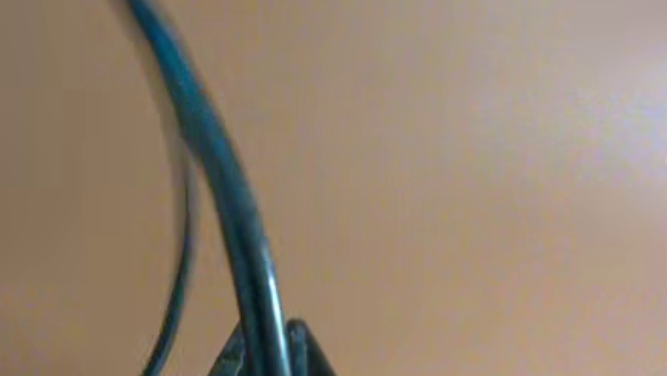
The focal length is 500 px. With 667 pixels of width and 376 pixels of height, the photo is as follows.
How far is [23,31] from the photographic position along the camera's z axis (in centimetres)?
25.7

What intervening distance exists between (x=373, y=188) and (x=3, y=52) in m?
0.232

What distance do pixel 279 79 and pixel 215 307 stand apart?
16.3cm

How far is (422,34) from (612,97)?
121 mm

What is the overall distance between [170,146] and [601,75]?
0.256 m

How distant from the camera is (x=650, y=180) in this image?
331 millimetres

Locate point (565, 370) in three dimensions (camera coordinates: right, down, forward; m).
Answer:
(0.166, 0.132, 0.385)

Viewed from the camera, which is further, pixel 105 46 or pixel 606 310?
pixel 606 310

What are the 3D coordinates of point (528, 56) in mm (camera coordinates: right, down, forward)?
(110, -76, 294)

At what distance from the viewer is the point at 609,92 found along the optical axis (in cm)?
30.7

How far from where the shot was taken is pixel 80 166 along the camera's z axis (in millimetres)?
290

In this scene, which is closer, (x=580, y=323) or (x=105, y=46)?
(x=105, y=46)

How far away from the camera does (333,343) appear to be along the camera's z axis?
35.7 cm

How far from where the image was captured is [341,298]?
344 millimetres

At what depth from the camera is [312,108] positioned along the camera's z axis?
0.959 feet

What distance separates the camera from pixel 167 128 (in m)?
0.288

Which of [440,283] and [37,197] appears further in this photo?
[440,283]
